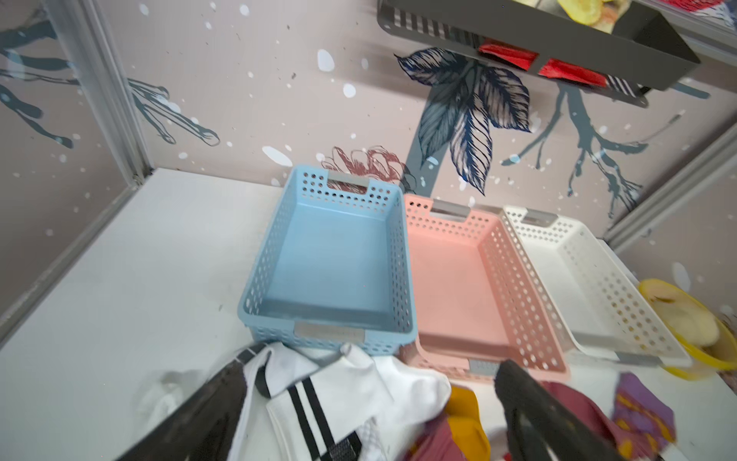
<question>how far left-right is the blue basket near (328, 289) relative to the hand
Reply in plain English.</question>
<answer>Measured sideways from the fingers, the position of the blue basket near (328, 289) is 2.4 in left.</answer>
<question>Along the direction of approach, how far does the blue basket near (328, 289) lie ahead of the tips? Reply in plain English.</question>
<answer>Moving straight along its axis, the tool tip reaches the level of the blue basket near (328, 289) after 10.5 in.</answer>
